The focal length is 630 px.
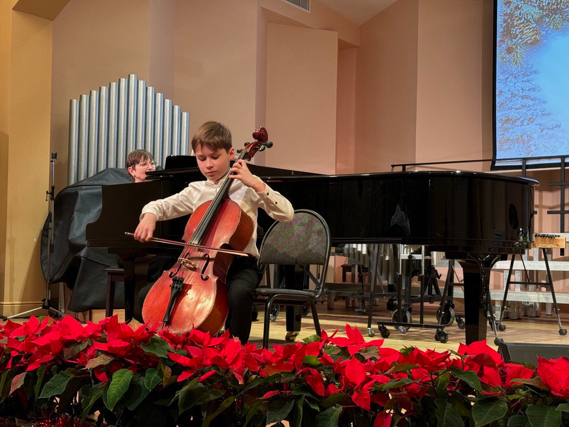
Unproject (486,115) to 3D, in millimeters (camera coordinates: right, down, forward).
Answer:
(2627, -1269, 8148)

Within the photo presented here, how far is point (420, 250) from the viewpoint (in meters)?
5.65

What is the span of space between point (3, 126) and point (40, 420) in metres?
4.58

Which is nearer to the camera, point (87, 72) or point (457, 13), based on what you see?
point (87, 72)

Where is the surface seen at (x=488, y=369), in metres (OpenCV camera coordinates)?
(0.34, 0.26, 1.04)

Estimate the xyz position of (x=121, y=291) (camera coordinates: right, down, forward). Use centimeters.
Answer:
(-124, 59, 477)

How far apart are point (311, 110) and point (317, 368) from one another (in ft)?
25.6

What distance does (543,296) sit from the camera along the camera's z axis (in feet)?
19.1

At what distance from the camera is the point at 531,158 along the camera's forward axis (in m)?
7.22

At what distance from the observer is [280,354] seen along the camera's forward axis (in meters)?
1.14

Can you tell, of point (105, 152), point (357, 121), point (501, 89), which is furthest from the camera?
point (357, 121)

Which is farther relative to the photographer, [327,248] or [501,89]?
[501,89]

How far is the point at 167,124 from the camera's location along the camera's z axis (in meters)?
6.02

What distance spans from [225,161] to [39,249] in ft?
12.1

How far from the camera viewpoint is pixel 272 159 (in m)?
8.55

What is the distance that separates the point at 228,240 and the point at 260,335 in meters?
2.43

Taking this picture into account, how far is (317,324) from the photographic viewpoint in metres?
2.69

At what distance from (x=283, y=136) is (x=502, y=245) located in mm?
5697

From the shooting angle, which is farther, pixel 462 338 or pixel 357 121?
pixel 357 121

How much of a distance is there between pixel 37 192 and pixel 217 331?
397 centimetres

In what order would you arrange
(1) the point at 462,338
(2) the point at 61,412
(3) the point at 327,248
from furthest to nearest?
(1) the point at 462,338 → (3) the point at 327,248 → (2) the point at 61,412

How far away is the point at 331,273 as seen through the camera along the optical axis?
8750 millimetres

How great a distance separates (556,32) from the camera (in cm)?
750
